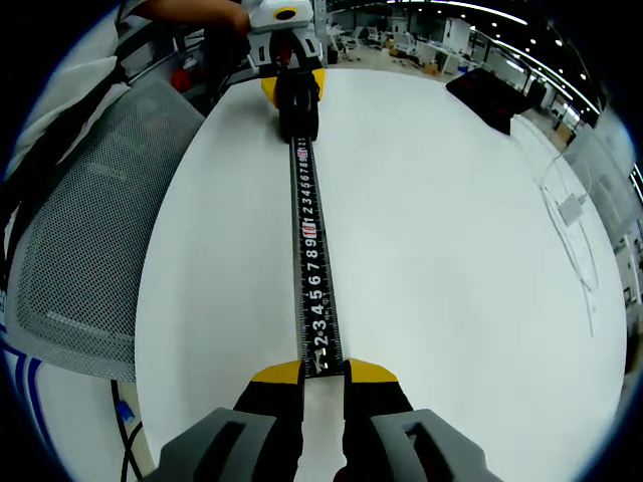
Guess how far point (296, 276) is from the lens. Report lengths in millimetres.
148 mm.

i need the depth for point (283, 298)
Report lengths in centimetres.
14.7 cm.

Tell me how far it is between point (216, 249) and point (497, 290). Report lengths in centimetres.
25.4 cm.

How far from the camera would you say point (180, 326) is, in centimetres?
13.5 cm.

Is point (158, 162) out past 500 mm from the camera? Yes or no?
No.

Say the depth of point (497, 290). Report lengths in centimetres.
14.6 cm.

